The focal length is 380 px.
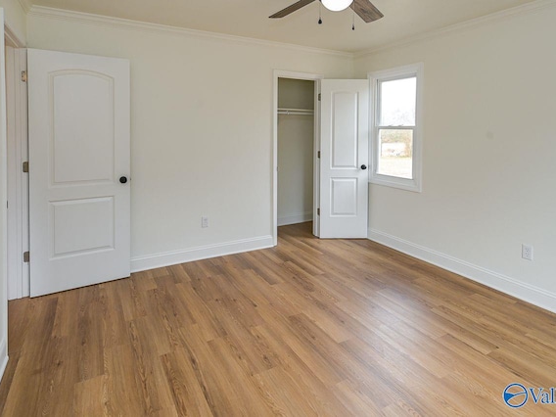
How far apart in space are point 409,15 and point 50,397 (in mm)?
3960

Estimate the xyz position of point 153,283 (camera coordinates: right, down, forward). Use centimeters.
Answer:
(-121, 73, 368)

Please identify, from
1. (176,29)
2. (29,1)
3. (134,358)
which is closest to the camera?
(134,358)

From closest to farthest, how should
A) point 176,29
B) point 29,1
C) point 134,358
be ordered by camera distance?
1. point 134,358
2. point 29,1
3. point 176,29

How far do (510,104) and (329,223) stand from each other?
258 cm

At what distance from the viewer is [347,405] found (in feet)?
6.51

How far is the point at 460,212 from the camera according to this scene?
385 centimetres

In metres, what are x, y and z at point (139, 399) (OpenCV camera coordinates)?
(-0.75, 1.03, 2.05)

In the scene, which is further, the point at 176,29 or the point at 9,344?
the point at 176,29

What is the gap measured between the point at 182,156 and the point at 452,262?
3.12m

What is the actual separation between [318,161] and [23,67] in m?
3.35

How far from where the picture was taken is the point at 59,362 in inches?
93.7

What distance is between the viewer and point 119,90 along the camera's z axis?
357 centimetres

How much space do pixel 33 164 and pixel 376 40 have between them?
3794 mm

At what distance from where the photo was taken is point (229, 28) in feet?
13.0

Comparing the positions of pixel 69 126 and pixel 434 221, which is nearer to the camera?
pixel 69 126

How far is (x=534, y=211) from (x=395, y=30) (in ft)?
7.43

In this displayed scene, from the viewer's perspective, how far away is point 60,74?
10.9 ft

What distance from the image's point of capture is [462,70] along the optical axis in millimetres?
3718

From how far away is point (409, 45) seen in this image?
14.1ft

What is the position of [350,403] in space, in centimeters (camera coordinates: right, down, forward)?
(39, 104, 200)

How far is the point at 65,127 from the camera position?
11.0 ft

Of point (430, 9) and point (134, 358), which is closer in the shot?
point (134, 358)
